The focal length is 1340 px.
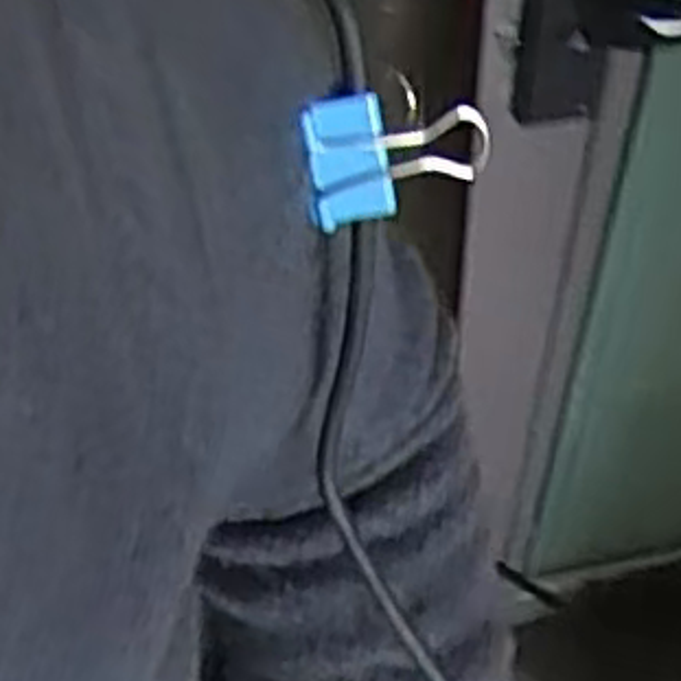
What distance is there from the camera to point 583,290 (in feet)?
2.778

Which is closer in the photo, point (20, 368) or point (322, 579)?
point (20, 368)

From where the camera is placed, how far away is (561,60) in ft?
1.893

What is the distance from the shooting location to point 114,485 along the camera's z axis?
0.753 feet

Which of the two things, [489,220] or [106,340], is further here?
[489,220]

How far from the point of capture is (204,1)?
213 millimetres

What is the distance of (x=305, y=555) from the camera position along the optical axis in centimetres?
41.3

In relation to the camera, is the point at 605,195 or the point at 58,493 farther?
the point at 605,195

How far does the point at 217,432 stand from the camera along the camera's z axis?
242 millimetres

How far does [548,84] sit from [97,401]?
1.358ft

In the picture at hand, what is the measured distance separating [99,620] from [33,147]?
82mm

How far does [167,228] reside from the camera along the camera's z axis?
22.3 centimetres

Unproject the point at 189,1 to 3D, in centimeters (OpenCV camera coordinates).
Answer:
(-2.3, -5.3, 21.1)

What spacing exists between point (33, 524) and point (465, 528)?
219mm

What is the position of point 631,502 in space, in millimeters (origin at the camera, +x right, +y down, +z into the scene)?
(276, 154, 1257)

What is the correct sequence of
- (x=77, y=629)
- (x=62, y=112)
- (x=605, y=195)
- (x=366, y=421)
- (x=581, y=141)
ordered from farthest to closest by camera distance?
(x=605, y=195) → (x=581, y=141) → (x=366, y=421) → (x=77, y=629) → (x=62, y=112)

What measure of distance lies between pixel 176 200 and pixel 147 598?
0.070 m

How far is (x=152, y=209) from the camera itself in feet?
0.721

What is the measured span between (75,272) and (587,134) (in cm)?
44.2

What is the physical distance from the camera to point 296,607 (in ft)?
1.369

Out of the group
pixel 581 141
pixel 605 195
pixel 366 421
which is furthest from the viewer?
pixel 605 195

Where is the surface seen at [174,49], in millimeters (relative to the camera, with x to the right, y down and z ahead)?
(-26, -45, 211)

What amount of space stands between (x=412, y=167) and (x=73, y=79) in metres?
0.078
